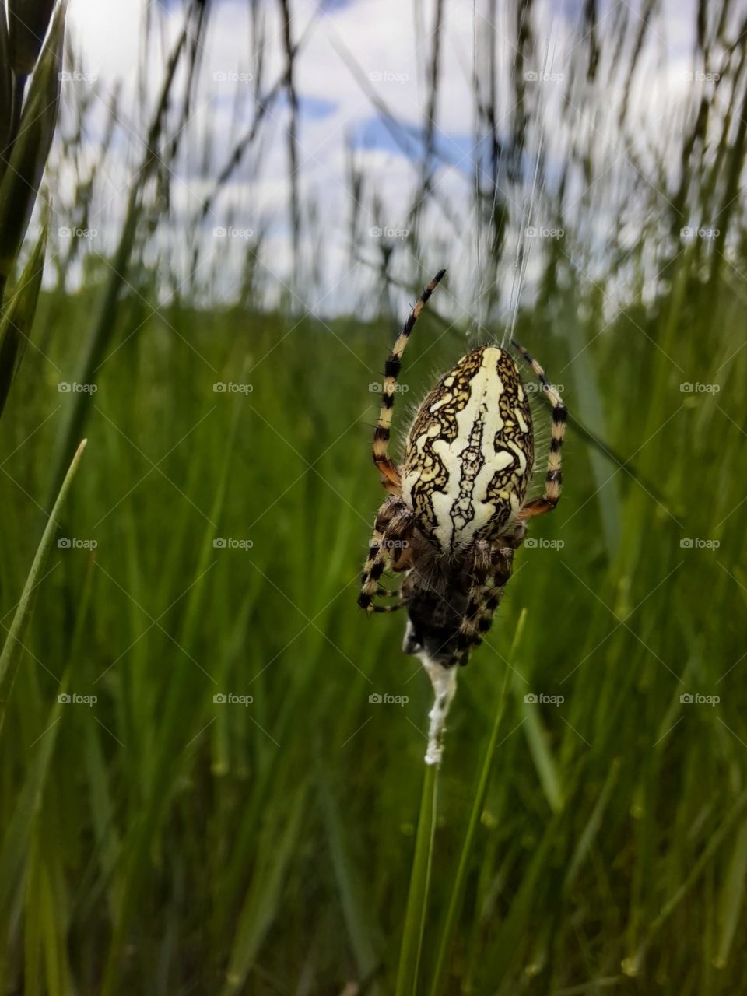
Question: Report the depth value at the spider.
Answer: 52 mm

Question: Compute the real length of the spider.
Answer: 25 mm

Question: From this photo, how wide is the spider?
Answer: 11 mm

